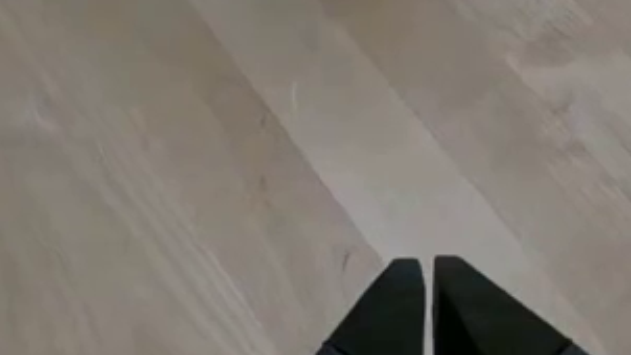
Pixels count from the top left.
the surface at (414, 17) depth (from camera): 0.290 meters.
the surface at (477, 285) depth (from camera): 0.091 meters.
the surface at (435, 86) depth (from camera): 0.276 meters.
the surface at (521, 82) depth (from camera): 0.277 meters.
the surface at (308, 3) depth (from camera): 0.292 meters.
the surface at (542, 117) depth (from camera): 0.270 meters.
